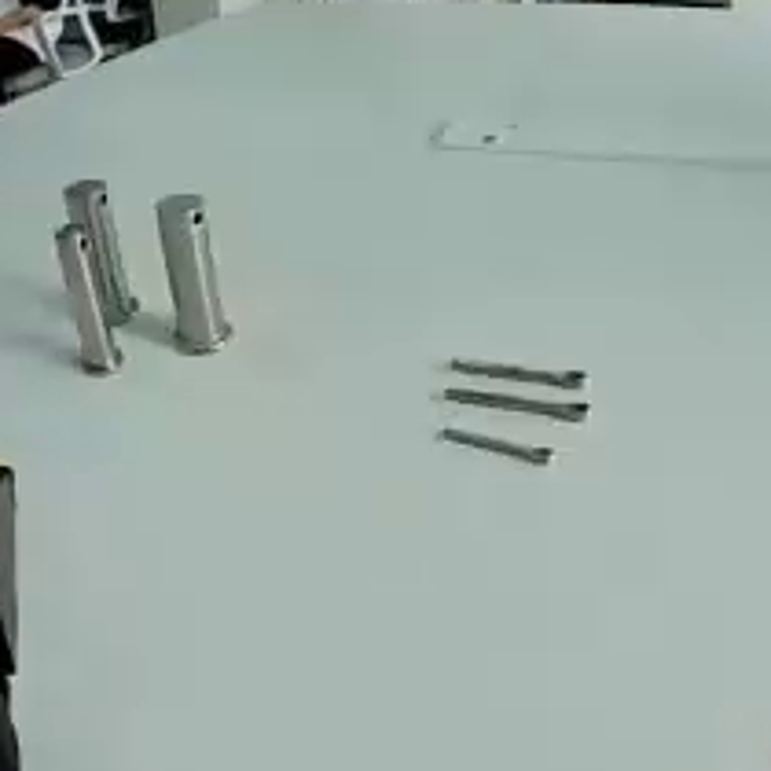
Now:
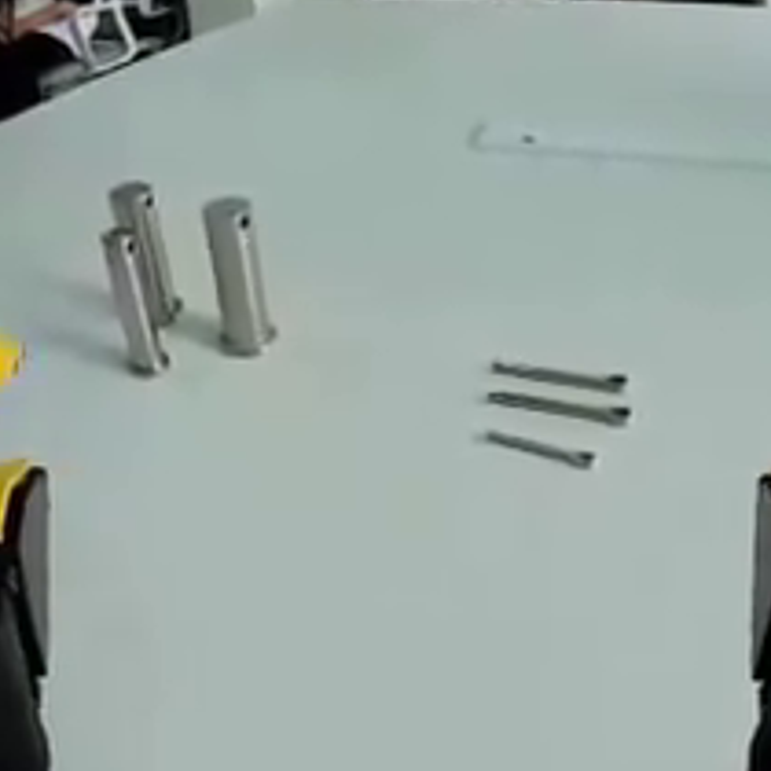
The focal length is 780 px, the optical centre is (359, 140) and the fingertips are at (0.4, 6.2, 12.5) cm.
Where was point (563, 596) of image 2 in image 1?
[527, 595]
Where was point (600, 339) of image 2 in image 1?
[562, 337]
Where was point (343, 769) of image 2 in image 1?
out of view
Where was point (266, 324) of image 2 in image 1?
[221, 322]
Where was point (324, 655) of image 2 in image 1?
[285, 655]
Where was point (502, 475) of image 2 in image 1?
[466, 473]
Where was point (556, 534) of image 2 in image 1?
[523, 531]
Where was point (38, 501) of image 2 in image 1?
[4, 500]
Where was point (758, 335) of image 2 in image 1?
[723, 332]
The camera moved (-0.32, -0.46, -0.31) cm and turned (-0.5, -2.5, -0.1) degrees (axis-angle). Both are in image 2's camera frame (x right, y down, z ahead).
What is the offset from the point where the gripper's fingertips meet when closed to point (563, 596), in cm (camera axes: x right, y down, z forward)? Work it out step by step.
Match in image 1: (527, 595)
Lens distortion: too large to triangulate
Estimated depth ≈ 18.7 cm
Right of the camera ≈ 5.7 cm
Down from the camera ≈ 12.9 cm
From the fingertips = (right, down, depth) − fingertips = (5.7, 12.9, 18.7) − (0.4, 6.2, 12.5) = (5.3, 6.7, 6.2) cm
Would the fingertips close on that exact spot? no
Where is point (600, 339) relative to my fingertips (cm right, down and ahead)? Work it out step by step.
Match in image 1: (562, 337)
Lens distortion: too large to triangulate
Estimated depth ≈ 30.7 cm
Right of the camera ≈ 10.0 cm
Down from the camera ≈ 8.3 cm
From the fingertips = (right, down, depth) − fingertips = (10.0, 8.3, 30.7) − (0.4, 6.2, 12.5) = (9.6, 2.1, 18.2) cm
Would the fingertips close on that exact spot? no
